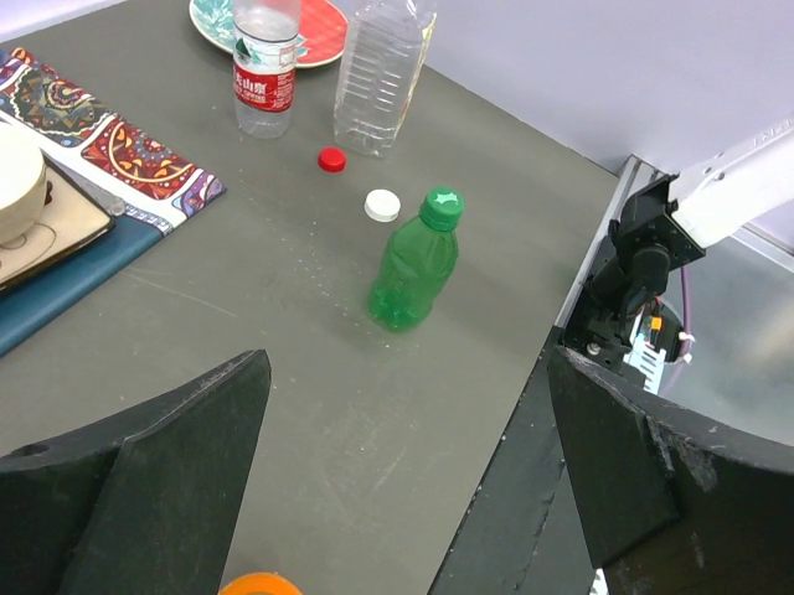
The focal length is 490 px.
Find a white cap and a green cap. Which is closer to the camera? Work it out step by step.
White cap: pixel (381, 205), depth ≈ 55.0 cm
Green cap: pixel (442, 207), depth ≈ 35.5 cm
Compare the depths: 35.5 < 55.0
Answer: green cap
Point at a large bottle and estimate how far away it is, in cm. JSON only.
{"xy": [390, 31], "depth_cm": 47.9}
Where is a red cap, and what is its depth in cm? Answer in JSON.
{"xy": [331, 160], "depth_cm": 56.7}
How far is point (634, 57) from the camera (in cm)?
66.4
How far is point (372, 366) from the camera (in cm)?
45.0
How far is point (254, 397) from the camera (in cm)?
13.8
